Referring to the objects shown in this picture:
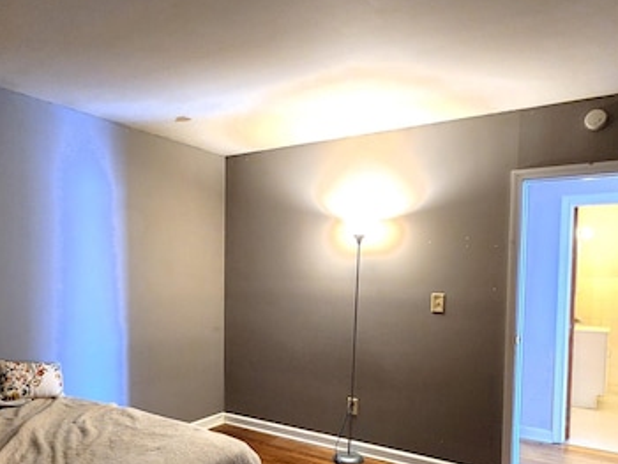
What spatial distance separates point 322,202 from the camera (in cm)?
378

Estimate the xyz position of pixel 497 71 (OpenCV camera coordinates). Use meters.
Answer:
(0.94, -0.79, 2.56)

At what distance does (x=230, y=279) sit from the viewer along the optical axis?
13.7 ft

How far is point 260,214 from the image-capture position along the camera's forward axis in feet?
13.3

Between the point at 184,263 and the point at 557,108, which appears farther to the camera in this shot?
the point at 184,263

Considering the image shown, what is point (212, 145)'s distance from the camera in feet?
13.0

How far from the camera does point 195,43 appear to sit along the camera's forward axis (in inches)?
88.8

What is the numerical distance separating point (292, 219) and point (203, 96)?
52.4 inches

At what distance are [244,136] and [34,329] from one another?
1.99m

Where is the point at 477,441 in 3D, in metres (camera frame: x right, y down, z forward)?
(1.11, 1.40, 3.03)

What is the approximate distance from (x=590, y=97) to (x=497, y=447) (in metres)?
2.19

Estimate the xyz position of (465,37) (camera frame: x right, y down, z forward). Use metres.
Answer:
(0.67, -0.82, 2.21)

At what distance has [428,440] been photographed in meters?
3.21

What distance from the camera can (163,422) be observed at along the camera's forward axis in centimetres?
225

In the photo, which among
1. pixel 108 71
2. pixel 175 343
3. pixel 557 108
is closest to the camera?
pixel 108 71

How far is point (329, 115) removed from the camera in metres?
3.23

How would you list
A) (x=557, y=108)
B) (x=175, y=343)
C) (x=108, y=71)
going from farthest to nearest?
(x=175, y=343) > (x=557, y=108) > (x=108, y=71)

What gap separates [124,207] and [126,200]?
55 mm

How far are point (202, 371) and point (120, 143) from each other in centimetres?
195

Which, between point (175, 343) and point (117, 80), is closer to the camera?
point (117, 80)

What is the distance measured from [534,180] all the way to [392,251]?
1003 millimetres

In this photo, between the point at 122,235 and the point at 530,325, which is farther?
the point at 530,325

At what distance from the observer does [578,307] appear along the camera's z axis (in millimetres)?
6049
